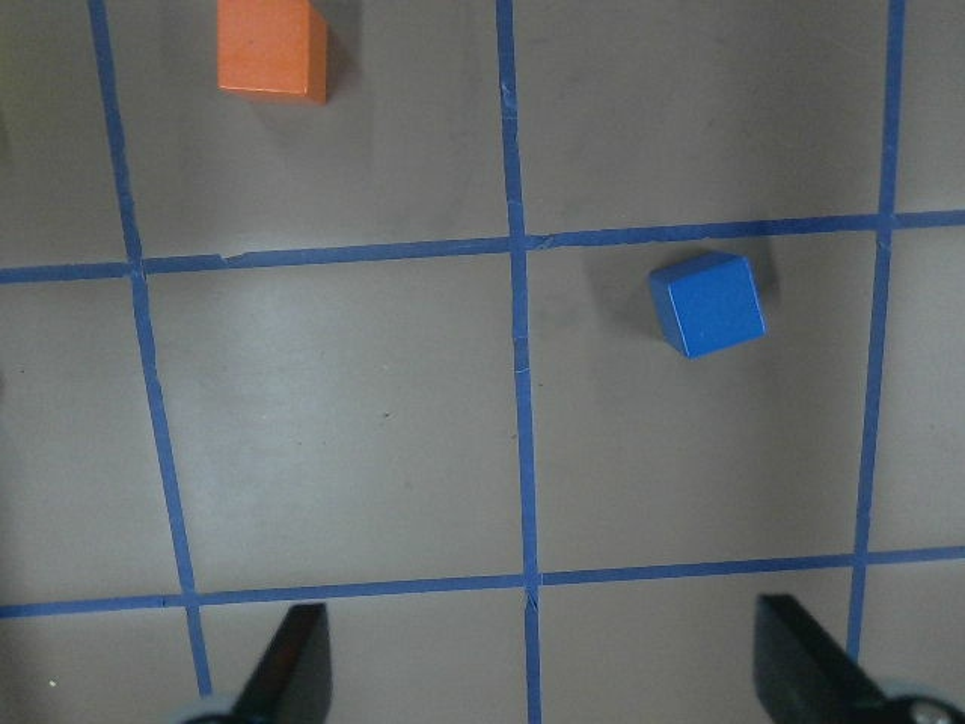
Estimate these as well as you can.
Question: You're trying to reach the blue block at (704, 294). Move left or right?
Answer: The blue block at (704, 294)? right.

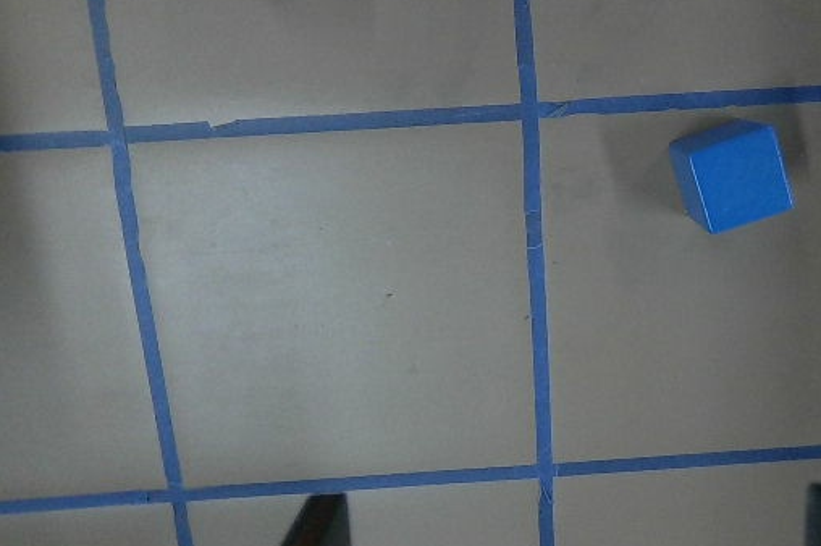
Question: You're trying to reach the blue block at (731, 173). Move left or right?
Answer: The blue block at (731, 173)? right.

